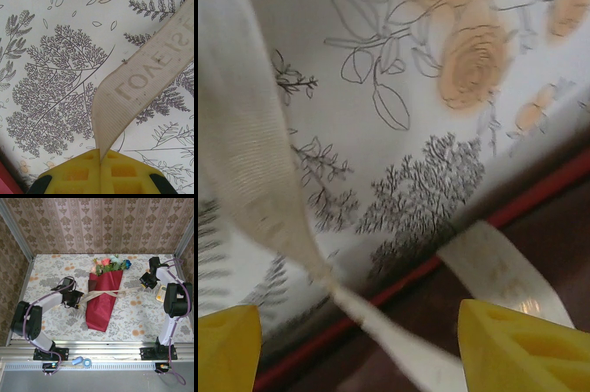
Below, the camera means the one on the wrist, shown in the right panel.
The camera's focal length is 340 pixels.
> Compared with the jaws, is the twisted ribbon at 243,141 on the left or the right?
left
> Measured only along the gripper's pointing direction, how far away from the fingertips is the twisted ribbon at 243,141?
approx. 1.7 cm
